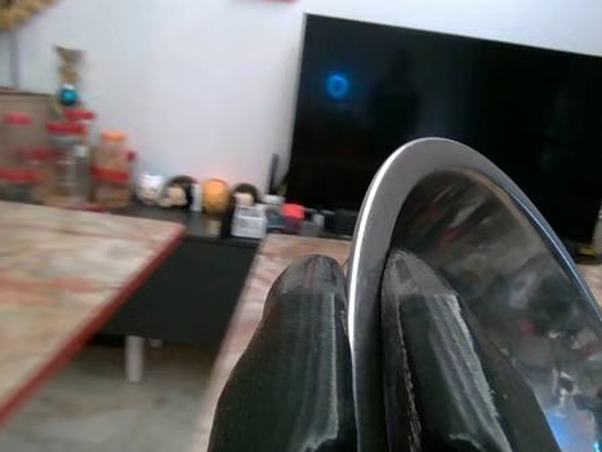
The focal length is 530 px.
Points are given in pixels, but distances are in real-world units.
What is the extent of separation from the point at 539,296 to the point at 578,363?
3.0 cm

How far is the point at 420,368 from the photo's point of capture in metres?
0.07

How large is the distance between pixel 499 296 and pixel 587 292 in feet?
0.13

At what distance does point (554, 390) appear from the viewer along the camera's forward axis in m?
0.19

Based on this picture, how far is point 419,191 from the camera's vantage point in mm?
135

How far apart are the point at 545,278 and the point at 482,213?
4.3 centimetres

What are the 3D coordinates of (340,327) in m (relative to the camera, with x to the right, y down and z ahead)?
(0.006, 0.014, 0.072)

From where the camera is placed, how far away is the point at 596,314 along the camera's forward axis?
198 mm

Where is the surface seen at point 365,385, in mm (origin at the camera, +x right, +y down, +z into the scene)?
(10, 24, 79)

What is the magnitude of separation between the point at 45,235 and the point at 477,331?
885 mm

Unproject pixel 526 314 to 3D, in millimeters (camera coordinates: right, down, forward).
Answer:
(86, 34, 193)

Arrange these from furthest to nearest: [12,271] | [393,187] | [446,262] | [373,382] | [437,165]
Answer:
[12,271]
[446,262]
[437,165]
[393,187]
[373,382]

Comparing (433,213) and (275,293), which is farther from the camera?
(433,213)

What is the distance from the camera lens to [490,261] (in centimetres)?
18.6

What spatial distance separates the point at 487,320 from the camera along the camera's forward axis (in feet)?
0.61

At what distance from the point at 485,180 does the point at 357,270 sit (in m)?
0.10

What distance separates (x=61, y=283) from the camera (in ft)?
2.11

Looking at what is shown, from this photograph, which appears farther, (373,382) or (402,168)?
(402,168)

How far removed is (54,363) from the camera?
481mm

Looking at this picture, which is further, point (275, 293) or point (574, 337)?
point (574, 337)

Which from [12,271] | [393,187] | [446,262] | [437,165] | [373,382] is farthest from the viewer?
[12,271]

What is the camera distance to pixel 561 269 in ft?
0.64

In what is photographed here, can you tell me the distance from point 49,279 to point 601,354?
0.63 metres
